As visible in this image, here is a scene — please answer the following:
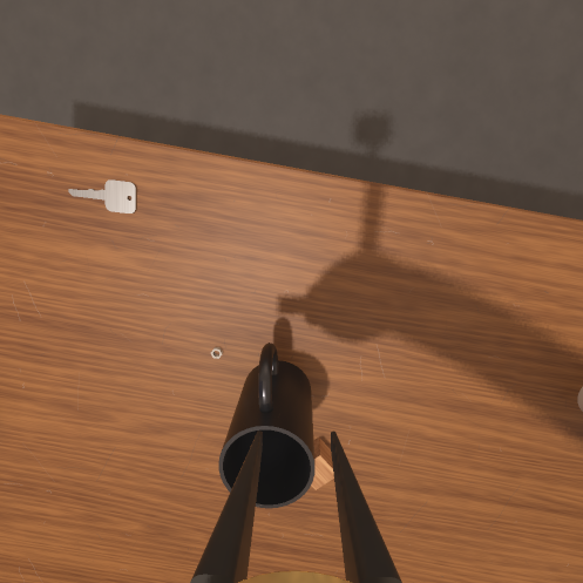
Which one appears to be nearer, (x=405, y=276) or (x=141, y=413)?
(x=405, y=276)

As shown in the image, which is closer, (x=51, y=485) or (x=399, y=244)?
(x=399, y=244)

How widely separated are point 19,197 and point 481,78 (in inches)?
38.62

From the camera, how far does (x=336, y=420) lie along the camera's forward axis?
0.347 meters

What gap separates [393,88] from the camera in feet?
2.810

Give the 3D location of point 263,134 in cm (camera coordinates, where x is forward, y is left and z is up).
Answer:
(88.8, 7.1, 39.8)

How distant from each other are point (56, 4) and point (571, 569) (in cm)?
139.9

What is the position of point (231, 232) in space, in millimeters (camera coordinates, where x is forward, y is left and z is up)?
(309, 53, 52)

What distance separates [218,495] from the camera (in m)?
0.372

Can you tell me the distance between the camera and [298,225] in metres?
0.306

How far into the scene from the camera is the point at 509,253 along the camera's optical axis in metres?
0.306

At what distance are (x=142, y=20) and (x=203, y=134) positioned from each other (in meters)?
0.284

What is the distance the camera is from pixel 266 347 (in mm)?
270

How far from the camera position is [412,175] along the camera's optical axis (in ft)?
2.948

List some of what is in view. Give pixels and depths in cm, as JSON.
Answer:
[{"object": "key", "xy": [113, 196], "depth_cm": 30.3}, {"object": "nut", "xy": [217, 356], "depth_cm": 33.3}, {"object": "block", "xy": [321, 465], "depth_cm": 32.7}, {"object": "mug", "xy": [283, 415], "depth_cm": 24.6}]

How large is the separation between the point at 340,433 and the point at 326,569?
0.179 metres

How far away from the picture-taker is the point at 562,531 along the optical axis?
369 millimetres

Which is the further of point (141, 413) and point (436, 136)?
point (436, 136)
